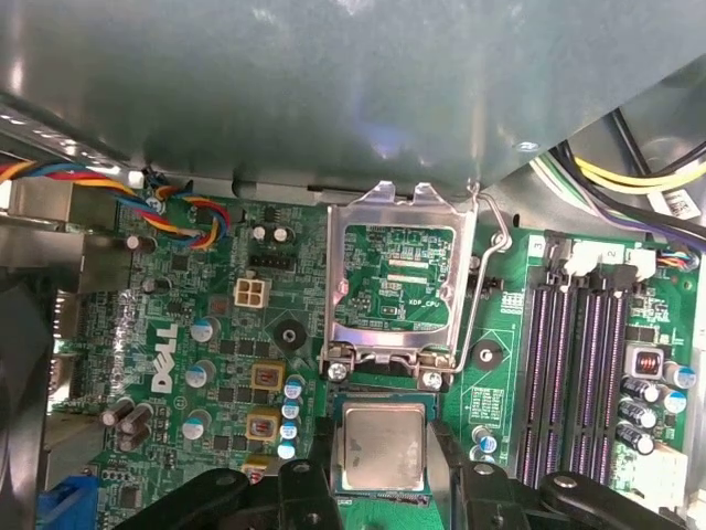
Input: From this vantage point, how far off is the cpu at pixel (383, 445)? Report lengths in inches. Digits only.
Output: 6.2
Input: Work out how far the green motherboard at pixel (222, 366) is from the camera's viewpoint. Report lengths in inches. Digits only.
Output: 6.4
Input: Give an estimate of the distance between the green motherboard at pixel (222, 366) and pixel (67, 99). Report lengths in inches. Digits only.
Output: 4.0
